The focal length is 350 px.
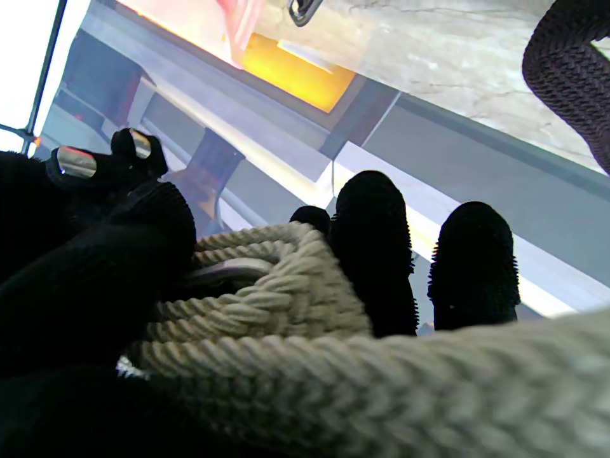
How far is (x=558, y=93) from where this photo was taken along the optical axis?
0.568ft

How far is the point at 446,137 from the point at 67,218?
0.383 metres

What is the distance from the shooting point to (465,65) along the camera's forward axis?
10.68 inches

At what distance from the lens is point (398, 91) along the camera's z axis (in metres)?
0.451

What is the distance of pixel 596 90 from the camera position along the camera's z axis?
0.175m

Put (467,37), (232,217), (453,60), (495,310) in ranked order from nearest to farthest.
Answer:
(495,310)
(467,37)
(453,60)
(232,217)

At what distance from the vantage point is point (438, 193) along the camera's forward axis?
39.5 centimetres

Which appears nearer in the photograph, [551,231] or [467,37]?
[467,37]

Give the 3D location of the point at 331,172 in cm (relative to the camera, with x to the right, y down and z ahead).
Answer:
(3.5, -7.5, 47.1)

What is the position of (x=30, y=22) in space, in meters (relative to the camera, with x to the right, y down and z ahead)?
(-0.636, -0.477, 0.802)

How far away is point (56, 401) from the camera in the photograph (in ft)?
0.148

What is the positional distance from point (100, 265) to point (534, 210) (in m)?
0.389

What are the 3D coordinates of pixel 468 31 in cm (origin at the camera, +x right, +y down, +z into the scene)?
(10.1, -12.2, 21.9)

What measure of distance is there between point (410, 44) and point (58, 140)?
3.031 feet

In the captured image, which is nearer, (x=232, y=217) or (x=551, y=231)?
(x=551, y=231)

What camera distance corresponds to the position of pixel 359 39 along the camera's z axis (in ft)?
1.130

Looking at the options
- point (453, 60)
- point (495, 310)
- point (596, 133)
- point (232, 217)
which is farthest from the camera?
point (232, 217)

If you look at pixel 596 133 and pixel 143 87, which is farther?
pixel 143 87

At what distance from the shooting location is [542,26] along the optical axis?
5.57 inches

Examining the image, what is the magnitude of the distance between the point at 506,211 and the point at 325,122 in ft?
0.848

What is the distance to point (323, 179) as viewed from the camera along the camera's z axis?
47.4 cm

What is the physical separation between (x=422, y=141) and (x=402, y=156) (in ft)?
0.092

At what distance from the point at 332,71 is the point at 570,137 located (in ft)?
1.051
